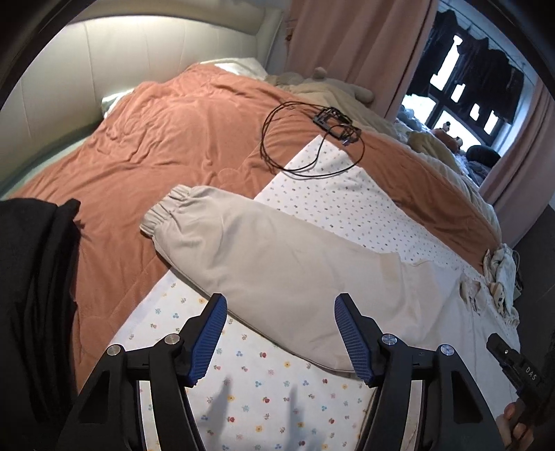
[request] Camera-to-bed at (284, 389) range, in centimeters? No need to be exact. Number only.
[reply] 18
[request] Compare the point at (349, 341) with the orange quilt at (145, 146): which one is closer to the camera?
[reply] point at (349, 341)
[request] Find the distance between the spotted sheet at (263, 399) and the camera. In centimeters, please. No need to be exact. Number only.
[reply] 17
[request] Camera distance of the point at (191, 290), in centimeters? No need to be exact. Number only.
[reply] 22
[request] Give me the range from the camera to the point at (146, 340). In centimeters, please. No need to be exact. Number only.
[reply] 16
